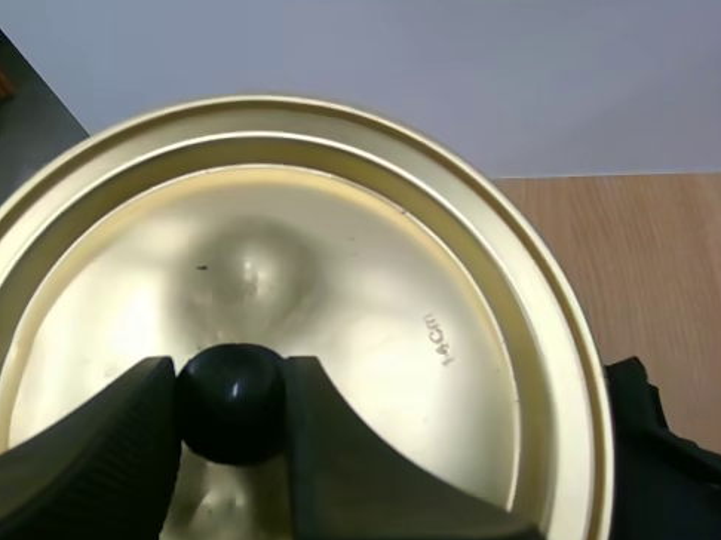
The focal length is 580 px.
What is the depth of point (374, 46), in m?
0.43
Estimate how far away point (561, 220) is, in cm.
47.0
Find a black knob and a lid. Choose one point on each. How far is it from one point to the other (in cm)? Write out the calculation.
Black knob: pixel (229, 392), depth ≈ 11.3 cm
Lid: pixel (298, 227), depth ≈ 15.7 cm
Gap in the image plane ≈ 3.6 cm
Depth gap = 15.7 - 11.3 = 4.4 cm
Straight-line distance = sqrt(gap in the image plane^2 + depth gap^2) = sqrt(3.6^2 + 4.4^2) = 5.7 cm
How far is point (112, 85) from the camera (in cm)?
51.8
